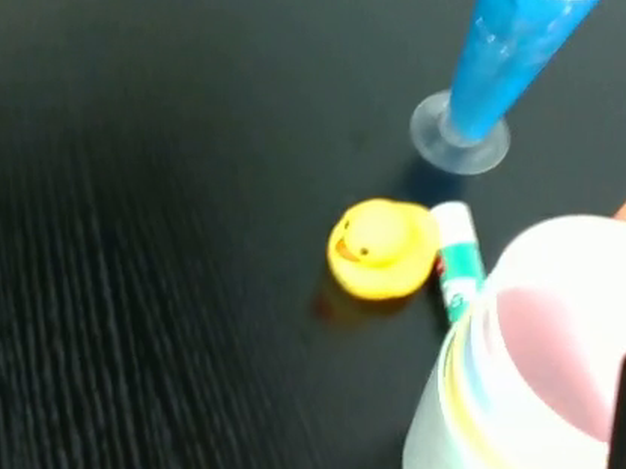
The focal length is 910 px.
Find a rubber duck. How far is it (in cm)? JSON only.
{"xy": [382, 244], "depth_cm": 39.0}
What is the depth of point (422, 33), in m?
0.496
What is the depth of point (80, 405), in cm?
34.8
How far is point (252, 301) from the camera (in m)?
0.386
